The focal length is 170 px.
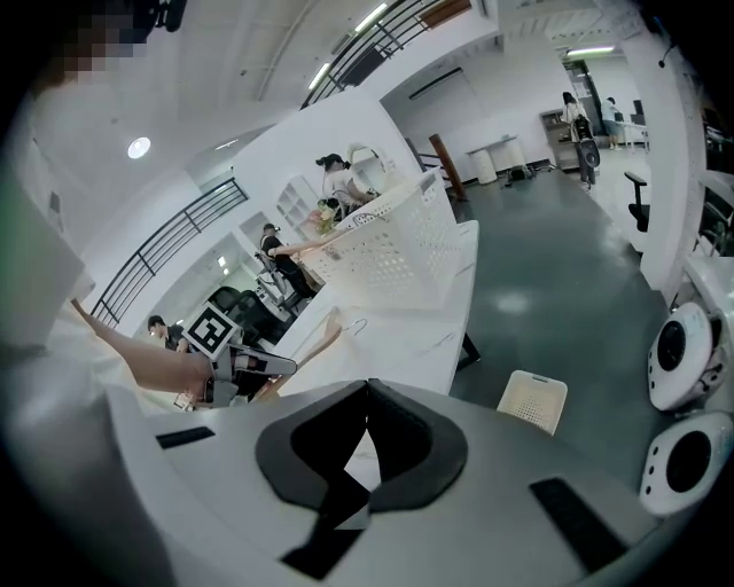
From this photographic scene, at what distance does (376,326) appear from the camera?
0.407 m

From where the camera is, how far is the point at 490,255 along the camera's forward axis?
4.714 ft

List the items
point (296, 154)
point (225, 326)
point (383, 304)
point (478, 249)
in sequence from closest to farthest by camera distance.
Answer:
1. point (225, 326)
2. point (383, 304)
3. point (478, 249)
4. point (296, 154)

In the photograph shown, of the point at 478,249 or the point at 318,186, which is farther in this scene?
the point at 318,186

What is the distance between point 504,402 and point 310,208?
3.165 metres

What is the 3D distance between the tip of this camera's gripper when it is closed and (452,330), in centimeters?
23.1

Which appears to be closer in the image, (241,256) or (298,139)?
(298,139)

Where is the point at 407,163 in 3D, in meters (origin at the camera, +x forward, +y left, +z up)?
(1.622, -0.433, 1.463)

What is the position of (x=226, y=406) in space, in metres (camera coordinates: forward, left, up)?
(0.202, 0.226, -0.177)

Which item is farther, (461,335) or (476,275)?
(476,275)

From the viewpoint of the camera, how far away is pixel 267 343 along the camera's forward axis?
1.334 meters

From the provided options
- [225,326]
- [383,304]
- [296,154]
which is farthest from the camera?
[296,154]

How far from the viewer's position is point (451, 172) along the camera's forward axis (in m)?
2.504

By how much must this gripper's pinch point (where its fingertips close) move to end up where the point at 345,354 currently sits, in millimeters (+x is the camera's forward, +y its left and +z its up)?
(293, 47, -88)

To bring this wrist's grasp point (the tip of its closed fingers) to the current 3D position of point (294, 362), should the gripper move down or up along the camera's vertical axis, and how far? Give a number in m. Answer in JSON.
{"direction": "down", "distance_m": 0.070}

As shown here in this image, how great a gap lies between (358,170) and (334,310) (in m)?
2.122

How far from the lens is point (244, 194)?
356.6 cm

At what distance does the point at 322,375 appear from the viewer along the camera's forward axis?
1.286ft

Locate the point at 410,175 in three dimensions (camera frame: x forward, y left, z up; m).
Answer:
(1.707, -0.468, 1.354)

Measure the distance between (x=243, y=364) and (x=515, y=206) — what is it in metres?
2.872

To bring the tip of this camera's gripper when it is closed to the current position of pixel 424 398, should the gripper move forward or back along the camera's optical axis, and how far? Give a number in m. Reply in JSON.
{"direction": "back", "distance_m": 0.028}

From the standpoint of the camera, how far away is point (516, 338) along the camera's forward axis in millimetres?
812

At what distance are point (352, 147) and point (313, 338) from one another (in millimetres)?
2277

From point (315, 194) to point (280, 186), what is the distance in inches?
35.28

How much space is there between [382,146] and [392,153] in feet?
0.471

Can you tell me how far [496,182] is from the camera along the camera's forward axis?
2554 millimetres

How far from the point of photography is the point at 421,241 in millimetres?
259
